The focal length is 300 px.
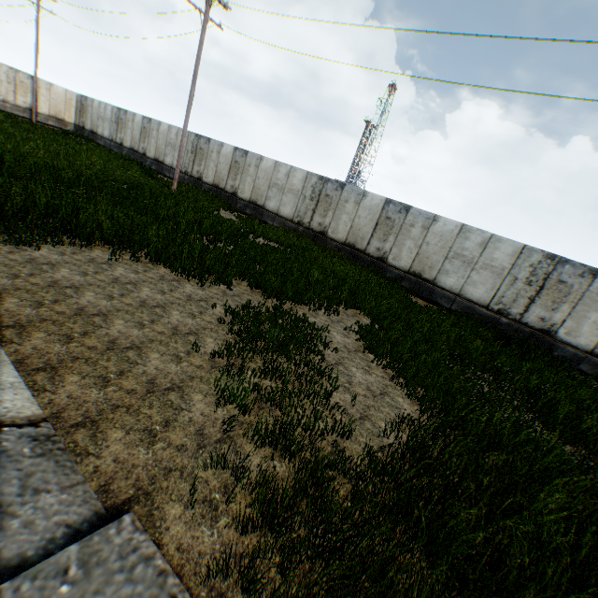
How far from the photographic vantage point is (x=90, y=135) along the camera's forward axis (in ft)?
95.8

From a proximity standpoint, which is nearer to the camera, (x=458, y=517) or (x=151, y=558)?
(x=151, y=558)

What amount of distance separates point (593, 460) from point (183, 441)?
748 centimetres

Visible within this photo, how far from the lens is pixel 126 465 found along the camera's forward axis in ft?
9.20

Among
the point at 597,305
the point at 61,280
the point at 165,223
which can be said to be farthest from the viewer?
the point at 597,305

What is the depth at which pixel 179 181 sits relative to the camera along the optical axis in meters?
21.7

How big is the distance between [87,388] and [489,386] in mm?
8075

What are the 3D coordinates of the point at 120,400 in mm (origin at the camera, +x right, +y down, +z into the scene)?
(-2056, 1165, 3436)

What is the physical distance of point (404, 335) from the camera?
26.9 feet

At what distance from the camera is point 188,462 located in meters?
3.04

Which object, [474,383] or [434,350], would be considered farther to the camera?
[434,350]

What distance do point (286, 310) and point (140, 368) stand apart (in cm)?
367

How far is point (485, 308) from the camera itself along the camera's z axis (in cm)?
1293

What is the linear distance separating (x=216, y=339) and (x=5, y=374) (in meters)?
2.66

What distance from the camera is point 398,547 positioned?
2682 mm

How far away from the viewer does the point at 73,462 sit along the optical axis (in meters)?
2.67

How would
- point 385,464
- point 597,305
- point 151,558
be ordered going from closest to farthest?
point 151,558 → point 385,464 → point 597,305

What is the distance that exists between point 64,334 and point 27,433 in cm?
172

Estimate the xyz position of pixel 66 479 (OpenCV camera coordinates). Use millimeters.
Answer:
(-1943, 1513, 2502)

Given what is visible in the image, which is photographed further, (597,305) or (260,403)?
(597,305)

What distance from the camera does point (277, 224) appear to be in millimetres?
18328

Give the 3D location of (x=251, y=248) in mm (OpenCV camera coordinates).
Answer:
(-1798, -1940, 11391)

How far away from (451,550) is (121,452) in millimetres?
3182
